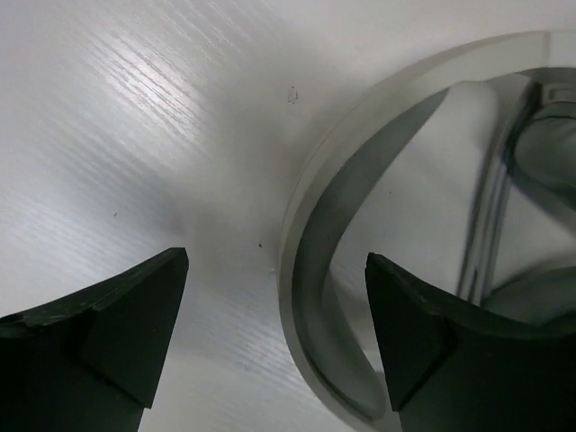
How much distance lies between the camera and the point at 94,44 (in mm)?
136

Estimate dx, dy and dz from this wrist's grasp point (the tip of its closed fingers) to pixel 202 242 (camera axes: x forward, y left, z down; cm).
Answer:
(1.5, 3.3, -0.6)

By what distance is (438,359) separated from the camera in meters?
0.075

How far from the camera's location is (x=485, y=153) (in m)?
0.173

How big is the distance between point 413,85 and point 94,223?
138 mm

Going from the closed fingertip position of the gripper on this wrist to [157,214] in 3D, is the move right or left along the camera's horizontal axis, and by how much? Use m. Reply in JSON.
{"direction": "left", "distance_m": 0.052}

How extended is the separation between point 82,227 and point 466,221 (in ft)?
0.606

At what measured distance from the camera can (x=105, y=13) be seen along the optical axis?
0.439 feet

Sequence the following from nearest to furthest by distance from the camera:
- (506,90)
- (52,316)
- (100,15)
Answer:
(52,316), (100,15), (506,90)

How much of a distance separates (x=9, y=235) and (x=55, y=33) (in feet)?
0.280

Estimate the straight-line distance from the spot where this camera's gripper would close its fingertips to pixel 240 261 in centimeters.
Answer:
2.6

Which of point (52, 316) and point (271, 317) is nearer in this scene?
point (52, 316)

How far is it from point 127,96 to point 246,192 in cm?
6.2

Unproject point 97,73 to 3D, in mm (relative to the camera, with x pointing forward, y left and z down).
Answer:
(139, 76, -58)

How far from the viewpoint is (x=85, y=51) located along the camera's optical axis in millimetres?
136

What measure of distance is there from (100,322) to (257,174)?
0.306ft

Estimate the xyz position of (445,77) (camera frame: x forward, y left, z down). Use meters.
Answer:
(0.102, -0.046, -0.041)

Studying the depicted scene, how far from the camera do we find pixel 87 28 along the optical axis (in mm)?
134

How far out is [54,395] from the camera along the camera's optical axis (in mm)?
69

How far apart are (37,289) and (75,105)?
0.277 ft

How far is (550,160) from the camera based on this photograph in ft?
0.458

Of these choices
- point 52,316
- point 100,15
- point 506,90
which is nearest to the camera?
point 52,316

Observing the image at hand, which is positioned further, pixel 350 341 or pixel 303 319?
pixel 350 341

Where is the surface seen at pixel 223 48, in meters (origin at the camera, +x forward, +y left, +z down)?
(0.143, 0.026, -0.070)

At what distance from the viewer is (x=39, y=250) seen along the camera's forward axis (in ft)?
0.506

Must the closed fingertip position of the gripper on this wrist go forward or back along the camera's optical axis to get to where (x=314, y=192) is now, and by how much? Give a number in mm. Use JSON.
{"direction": "back", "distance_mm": 35}
